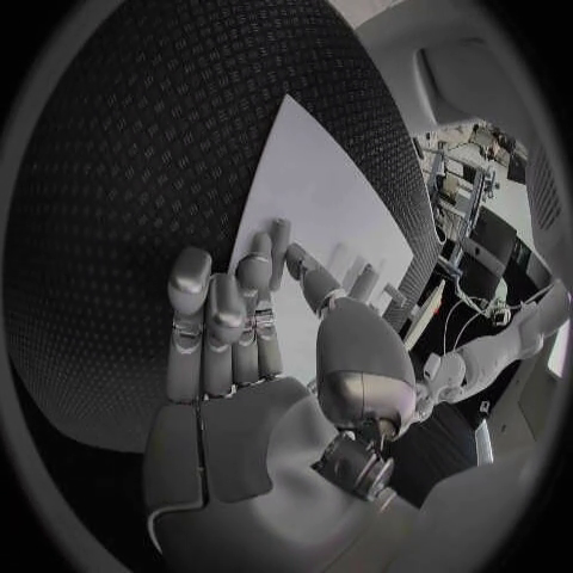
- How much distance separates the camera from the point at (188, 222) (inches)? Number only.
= 4.0
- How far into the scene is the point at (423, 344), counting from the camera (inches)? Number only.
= 72.5
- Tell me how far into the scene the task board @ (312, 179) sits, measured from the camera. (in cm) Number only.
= 12.2
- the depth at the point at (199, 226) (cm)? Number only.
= 10.7
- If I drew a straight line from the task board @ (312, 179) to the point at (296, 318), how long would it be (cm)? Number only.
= 12.7
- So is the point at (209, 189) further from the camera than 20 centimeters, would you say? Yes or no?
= No
